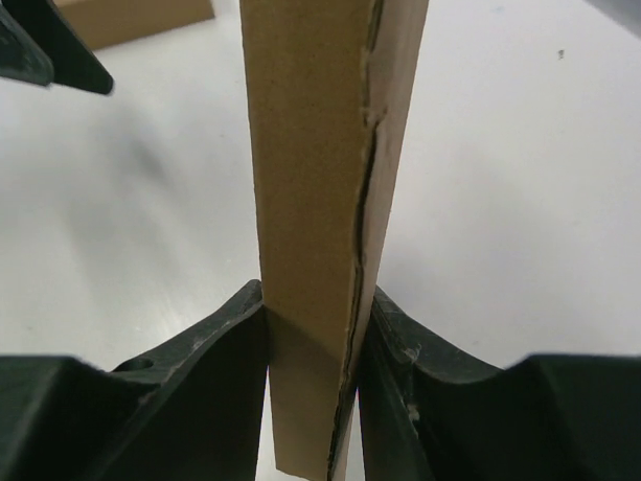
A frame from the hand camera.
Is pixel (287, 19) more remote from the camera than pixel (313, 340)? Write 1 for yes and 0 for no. 0
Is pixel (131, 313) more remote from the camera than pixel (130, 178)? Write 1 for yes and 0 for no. 0
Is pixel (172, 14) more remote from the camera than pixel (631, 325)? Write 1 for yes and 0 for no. 1
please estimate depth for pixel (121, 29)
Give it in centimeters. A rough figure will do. The depth is 45cm.
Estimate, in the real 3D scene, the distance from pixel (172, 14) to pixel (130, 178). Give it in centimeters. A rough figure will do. Roughly 20cm.
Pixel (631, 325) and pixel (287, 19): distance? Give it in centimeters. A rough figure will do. Around 34cm, point to point.
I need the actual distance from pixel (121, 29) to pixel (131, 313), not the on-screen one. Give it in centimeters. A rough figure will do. The distance is about 32cm.
